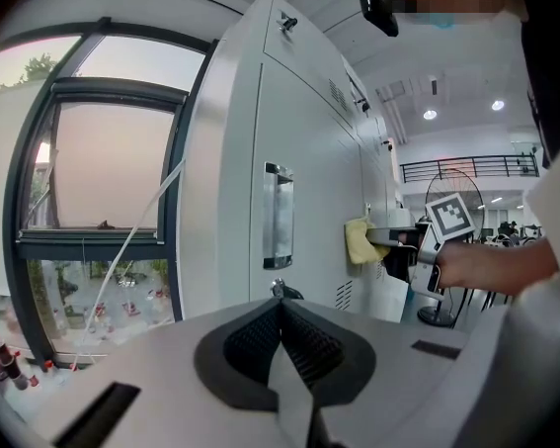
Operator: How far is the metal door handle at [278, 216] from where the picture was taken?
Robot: 6.1in
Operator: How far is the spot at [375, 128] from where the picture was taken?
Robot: 20.1in
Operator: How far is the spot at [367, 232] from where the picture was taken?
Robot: 10.5in
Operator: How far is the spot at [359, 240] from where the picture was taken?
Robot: 9.7in
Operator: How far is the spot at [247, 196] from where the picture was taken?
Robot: 5.2in
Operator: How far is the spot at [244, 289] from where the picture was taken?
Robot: 5.0in
